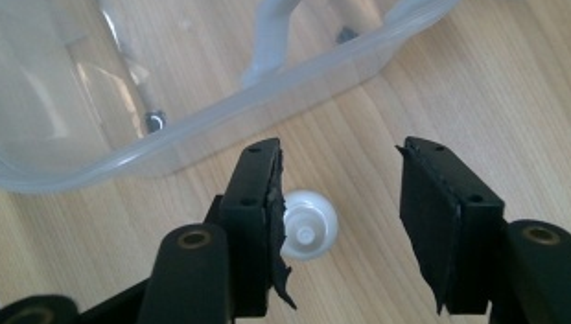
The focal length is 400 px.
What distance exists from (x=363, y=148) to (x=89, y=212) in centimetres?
15.6

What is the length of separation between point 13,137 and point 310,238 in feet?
0.372

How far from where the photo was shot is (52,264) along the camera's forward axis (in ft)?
0.742

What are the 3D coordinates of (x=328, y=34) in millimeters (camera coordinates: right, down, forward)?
(25, -75, 229)

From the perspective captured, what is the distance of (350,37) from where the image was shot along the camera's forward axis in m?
0.228

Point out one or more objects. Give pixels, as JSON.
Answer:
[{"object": "bottle", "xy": [308, 225]}]

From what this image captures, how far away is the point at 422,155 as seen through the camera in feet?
0.298

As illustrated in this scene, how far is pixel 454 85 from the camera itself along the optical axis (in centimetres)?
22.7

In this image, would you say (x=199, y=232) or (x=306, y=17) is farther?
(x=306, y=17)

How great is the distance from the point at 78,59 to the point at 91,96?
2.3cm

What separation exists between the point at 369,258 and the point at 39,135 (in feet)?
0.642

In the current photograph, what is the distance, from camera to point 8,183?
0.411 feet

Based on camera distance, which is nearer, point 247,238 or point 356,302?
point 247,238

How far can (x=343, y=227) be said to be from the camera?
0.224m

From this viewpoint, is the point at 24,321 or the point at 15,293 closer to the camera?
the point at 24,321

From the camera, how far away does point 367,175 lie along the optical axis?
0.738 feet

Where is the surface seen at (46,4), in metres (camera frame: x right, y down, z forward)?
(-0.137, -0.091, 0.233)

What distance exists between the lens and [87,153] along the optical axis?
0.228m
